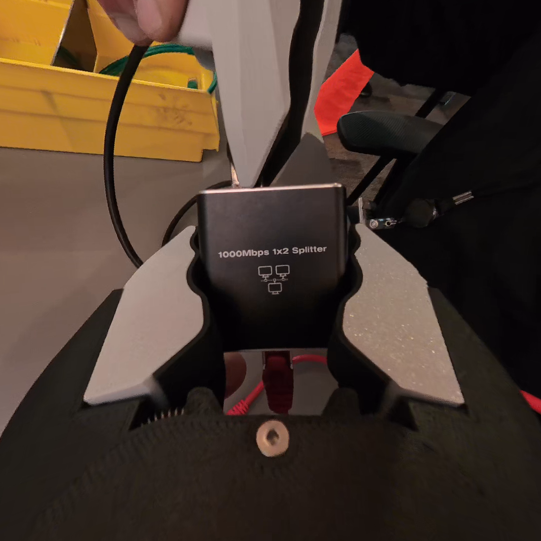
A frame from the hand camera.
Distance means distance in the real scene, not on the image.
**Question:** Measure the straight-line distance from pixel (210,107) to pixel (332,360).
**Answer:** 269 mm

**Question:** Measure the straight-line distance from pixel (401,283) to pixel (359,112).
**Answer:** approx 416 mm

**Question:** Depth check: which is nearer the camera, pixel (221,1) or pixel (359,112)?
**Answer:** Pixel (221,1).

